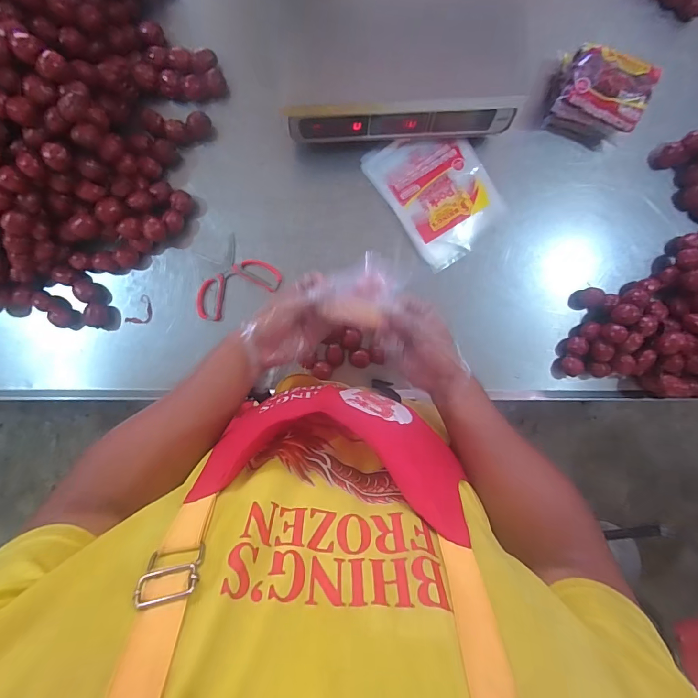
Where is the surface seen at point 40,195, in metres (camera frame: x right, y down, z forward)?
(-0.425, -0.212, 0.528)

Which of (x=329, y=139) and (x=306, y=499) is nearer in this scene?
(x=306, y=499)

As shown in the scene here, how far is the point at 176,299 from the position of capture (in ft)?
2.110

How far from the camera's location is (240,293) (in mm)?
637

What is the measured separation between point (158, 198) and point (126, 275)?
0.138 meters

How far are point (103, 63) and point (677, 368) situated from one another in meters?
1.018

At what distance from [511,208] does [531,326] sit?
8.00 inches

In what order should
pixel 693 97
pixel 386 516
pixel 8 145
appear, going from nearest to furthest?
1. pixel 386 516
2. pixel 8 145
3. pixel 693 97

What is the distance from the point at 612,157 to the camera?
25.78 inches

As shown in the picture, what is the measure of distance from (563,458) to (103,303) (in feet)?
4.780

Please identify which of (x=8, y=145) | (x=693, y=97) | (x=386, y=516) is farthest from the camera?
(x=693, y=97)

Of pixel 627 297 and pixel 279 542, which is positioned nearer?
pixel 279 542

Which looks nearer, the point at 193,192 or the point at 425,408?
the point at 425,408

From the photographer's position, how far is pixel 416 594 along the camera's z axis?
225mm

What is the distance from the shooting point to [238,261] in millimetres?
642

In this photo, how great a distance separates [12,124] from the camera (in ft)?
1.644

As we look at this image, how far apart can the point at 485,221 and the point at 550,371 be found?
0.932ft

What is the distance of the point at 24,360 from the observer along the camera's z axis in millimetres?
673

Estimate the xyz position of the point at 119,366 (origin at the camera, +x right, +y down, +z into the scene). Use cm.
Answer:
(-39.4, 3.1, 65.7)

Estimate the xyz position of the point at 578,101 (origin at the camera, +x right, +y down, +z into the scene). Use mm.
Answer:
(355, -382, 590)

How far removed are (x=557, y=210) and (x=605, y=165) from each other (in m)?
0.111

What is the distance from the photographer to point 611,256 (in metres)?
0.670

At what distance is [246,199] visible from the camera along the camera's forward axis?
641mm
